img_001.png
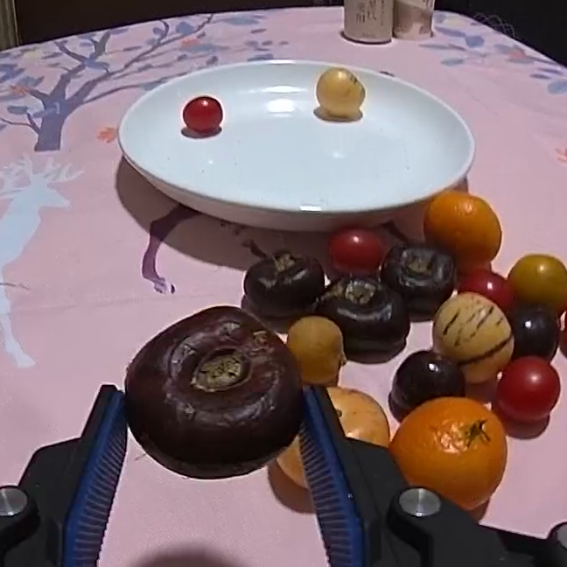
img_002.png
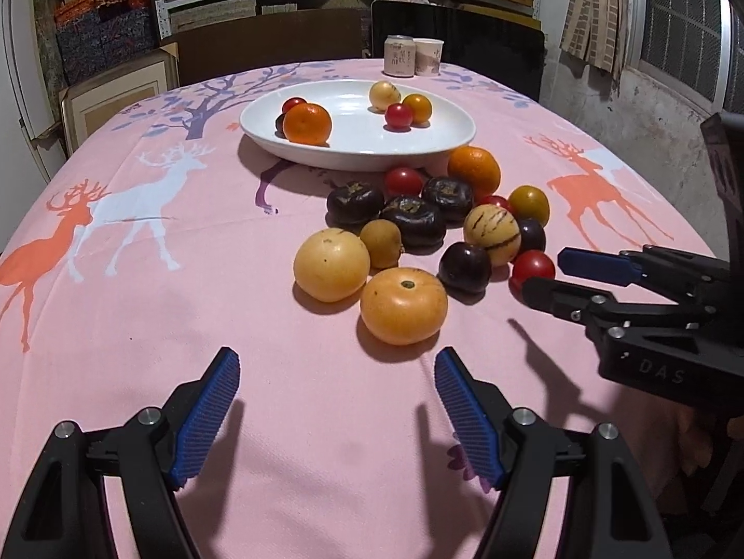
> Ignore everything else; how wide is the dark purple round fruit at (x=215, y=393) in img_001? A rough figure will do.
about 0.04 metres
